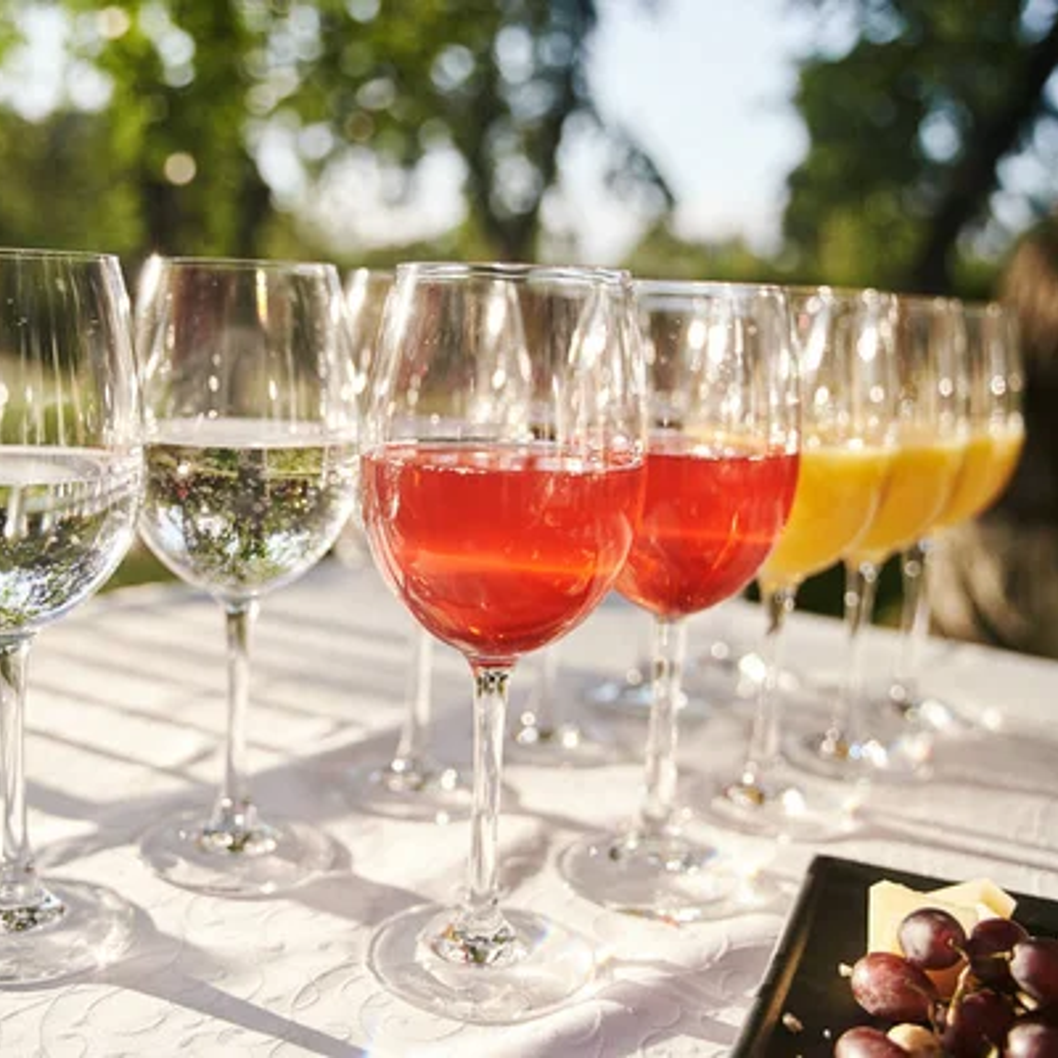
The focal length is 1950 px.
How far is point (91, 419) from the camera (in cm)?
55.9
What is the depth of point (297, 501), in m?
0.639
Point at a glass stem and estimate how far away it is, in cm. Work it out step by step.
Location: (482, 874)
Edges: (477, 964), (493, 665)
Size in pixels = √((493 − 477)² + (964 − 665)²) = 299 px
True size ≈ 8.8 cm
Depth = focal length × true size ÷ size in pixels = 1950 × 8.8 ÷ 299 = 57.4 cm
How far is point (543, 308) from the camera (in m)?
0.543
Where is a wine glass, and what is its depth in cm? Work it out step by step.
Location: (498, 556)
Edges: (482, 1022), (509, 265)
Size in pixels = √((509 − 482)² + (1022 − 265)²) = 757 px
True size ≈ 21.5 cm
Depth = focal length × true size ÷ size in pixels = 1950 × 21.5 ÷ 757 = 55.4 cm
